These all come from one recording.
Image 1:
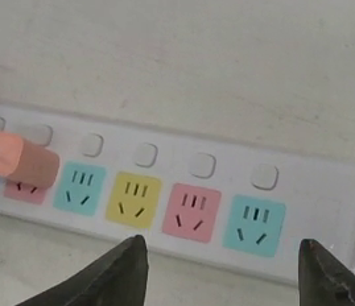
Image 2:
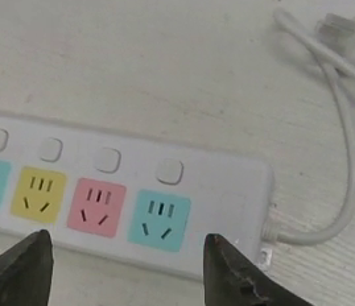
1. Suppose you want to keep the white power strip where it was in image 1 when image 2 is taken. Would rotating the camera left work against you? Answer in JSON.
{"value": "no"}
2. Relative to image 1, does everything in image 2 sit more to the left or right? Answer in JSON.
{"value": "left"}
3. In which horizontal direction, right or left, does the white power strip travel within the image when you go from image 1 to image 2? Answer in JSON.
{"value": "left"}
